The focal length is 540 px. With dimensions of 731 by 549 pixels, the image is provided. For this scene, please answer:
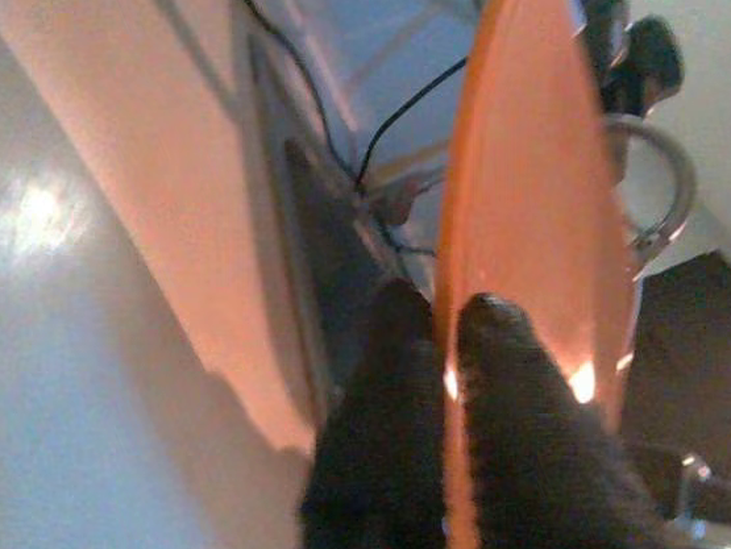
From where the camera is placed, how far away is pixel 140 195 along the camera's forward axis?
0.171 meters

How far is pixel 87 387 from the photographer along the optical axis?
119 mm

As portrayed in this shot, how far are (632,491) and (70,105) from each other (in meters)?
0.164

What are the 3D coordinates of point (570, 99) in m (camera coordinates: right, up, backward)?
(0.068, 0.058, -0.177)

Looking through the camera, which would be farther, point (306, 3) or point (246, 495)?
point (306, 3)

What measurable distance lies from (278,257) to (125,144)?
111 mm

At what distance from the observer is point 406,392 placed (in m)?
0.069

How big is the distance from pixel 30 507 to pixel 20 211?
62 mm

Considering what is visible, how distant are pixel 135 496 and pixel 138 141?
0.118m

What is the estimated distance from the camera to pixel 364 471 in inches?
2.39

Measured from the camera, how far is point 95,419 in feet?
0.387

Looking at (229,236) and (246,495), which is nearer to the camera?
(246,495)

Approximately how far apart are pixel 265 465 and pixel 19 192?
11.2 cm

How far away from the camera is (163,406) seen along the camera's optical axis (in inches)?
5.56

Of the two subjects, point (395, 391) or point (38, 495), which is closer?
point (395, 391)

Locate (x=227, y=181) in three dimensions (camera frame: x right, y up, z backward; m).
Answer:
(-0.066, 0.044, -0.257)

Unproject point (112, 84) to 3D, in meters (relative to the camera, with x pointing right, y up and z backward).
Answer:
(-0.086, 0.065, -0.183)

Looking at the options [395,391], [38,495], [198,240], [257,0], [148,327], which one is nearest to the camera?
[395,391]

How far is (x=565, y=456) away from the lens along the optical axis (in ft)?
0.203

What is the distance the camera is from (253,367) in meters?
0.203

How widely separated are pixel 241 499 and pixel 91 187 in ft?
0.327

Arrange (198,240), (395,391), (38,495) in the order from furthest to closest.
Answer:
(198,240) > (38,495) > (395,391)

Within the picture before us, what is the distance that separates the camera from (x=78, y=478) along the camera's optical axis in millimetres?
109
